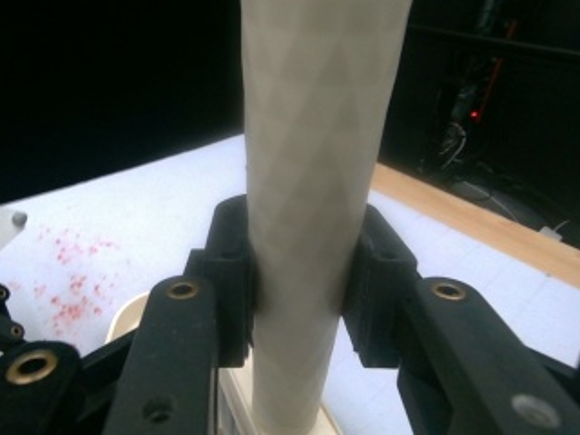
Query: closer one? point (550, 160) / the brush handle seen at (316, 182)
Reply in plain English.
Result: The brush handle seen at (316, 182), by the look of it.
Query: What depth does the camera see point (457, 118) at? Answer in a sentence.
Result: It's about 173.6 centimetres away.
Query: Find the depth of point (96, 252). Tell me briefly.
Result: Roughly 33.0 centimetres.
Query: closer one? point (479, 194) / point (20, 111)
Answer in a sentence.
Result: Point (20, 111) is closer.
Query: Is point (274, 348) more in the foreground than point (417, 78)? Reply YES or NO.
Result: YES
Query: Estimate how far point (274, 348) lies from point (479, 194) in the physical scene. Tell me briefly.
Result: roughly 191.6 centimetres
Query: For the log: distance between the brush handle seen at (316, 182) and point (20, 111)? Answer in a sentence.
Result: I get 98.0 centimetres.
